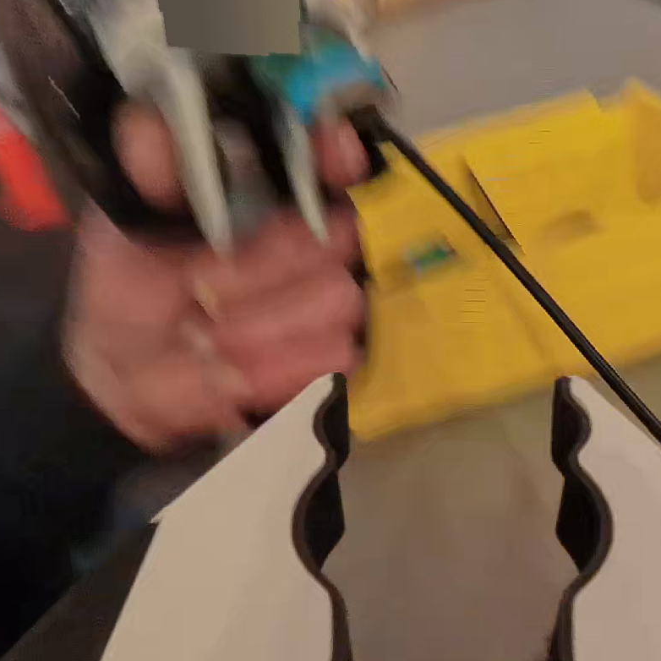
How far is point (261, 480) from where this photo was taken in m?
0.10

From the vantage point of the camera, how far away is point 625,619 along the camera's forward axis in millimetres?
69

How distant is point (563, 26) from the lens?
122.2 cm

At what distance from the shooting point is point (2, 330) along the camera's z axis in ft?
8.69

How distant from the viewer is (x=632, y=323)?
0.40 m

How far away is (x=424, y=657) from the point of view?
0.29 m

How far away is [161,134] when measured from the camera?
0.20 metres

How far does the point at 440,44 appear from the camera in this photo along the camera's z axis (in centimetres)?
135.7

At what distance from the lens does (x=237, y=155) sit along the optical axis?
0.23 metres
